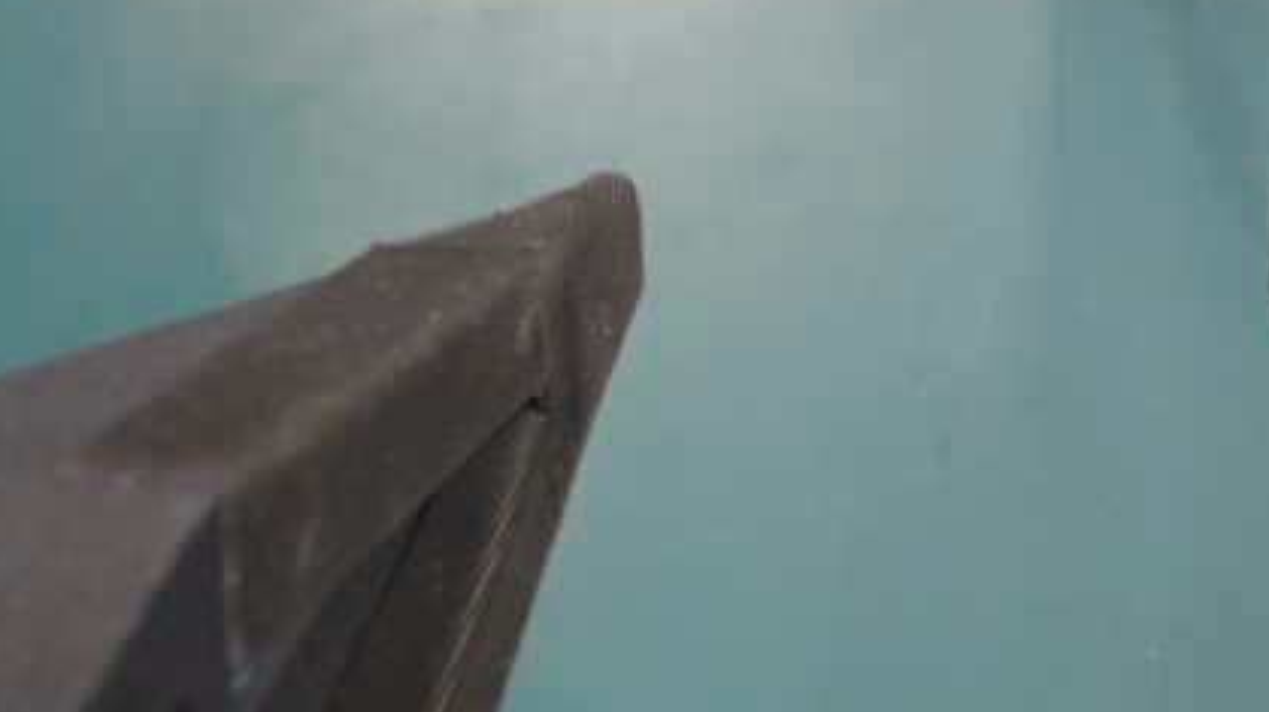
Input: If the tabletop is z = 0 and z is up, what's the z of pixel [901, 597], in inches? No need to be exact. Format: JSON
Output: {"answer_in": 0}
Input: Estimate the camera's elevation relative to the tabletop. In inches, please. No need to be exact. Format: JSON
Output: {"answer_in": 10}
